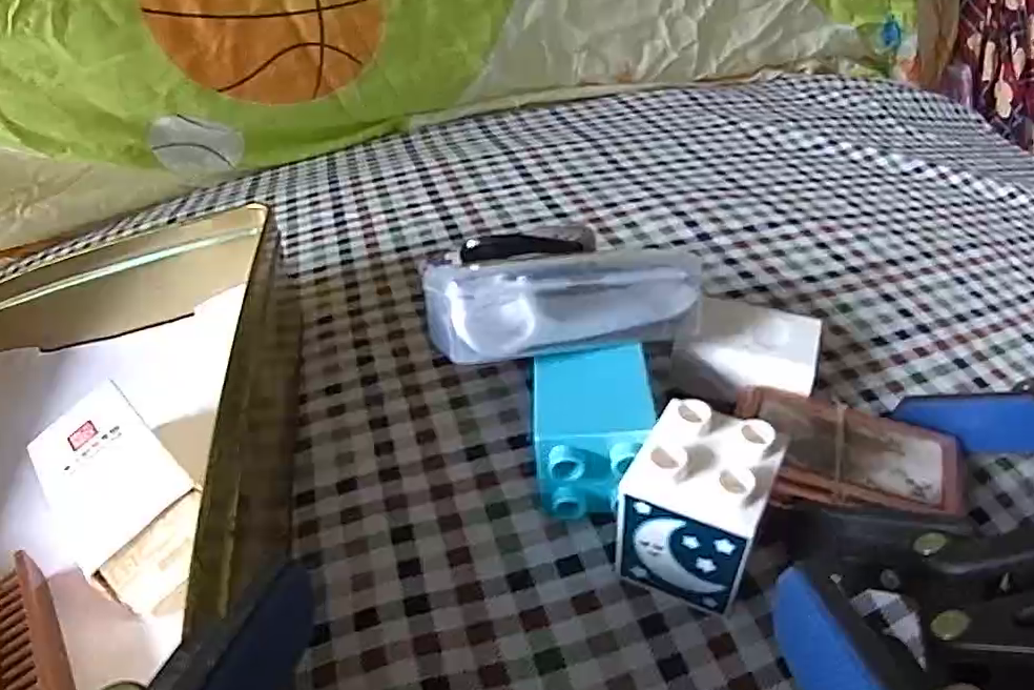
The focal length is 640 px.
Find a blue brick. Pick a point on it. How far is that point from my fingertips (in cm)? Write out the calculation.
Where the fingertips would meet: pixel (539, 561), depth ~ 13.1 cm
Blue brick: pixel (591, 403), depth ~ 16.6 cm
Forward = object depth - fingertip depth = 16.6 - 13.1 = 3.5 cm
Right of the fingertips ~ 1.3 cm
Down from the fingertips ~ -3.2 cm
Total distance = sqrt(forward**2 + right**2 + down**2) = sqrt(3.5**2 + 1.3**2 + (-3.2)**2) = 4.9 cm
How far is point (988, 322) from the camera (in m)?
0.235
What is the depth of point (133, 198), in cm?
37.0
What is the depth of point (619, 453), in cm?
15.7
